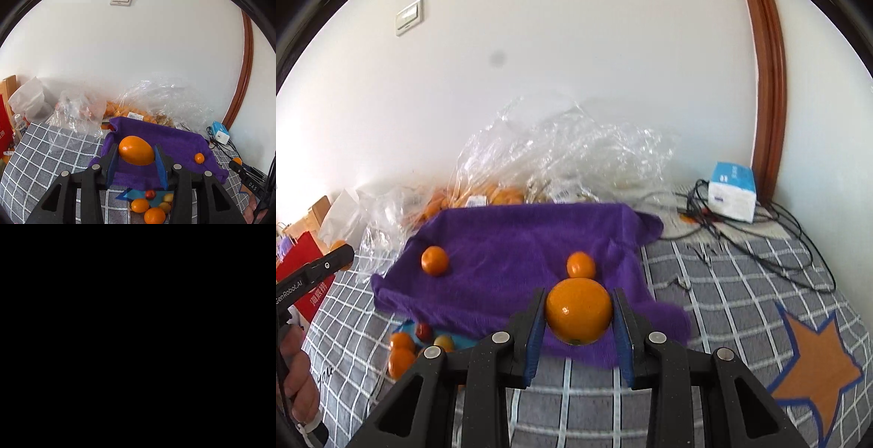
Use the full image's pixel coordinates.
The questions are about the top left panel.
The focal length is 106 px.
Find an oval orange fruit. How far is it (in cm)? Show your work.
Pixel: (136, 150)
Opposite edges: (118, 150), (153, 150)
Size in the image = 153 − 118 = 35 px
Actual size ≈ 3.7 cm
Distance = focal length × actual size ÷ size in the image = 106 × 3.7 ÷ 35 = 11.2 cm
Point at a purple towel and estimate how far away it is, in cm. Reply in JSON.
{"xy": [172, 138], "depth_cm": 35.8}
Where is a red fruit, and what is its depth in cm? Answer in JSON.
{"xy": [150, 194], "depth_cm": 16.9}
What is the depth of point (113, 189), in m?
0.177
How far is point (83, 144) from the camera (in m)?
0.247
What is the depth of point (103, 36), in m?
0.315
